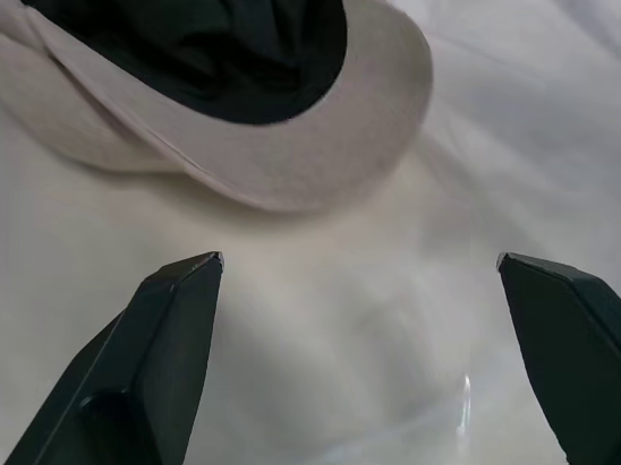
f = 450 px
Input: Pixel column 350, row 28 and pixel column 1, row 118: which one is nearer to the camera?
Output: pixel column 1, row 118
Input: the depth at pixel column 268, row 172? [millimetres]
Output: 192
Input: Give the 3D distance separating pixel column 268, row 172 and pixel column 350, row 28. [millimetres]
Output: 91
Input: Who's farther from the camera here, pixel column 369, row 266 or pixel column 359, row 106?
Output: pixel column 359, row 106
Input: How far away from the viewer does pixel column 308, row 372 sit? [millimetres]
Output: 152
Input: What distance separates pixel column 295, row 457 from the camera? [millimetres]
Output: 134
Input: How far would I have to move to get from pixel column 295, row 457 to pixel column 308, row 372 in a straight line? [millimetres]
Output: 28
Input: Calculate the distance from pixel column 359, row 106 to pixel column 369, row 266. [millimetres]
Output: 81
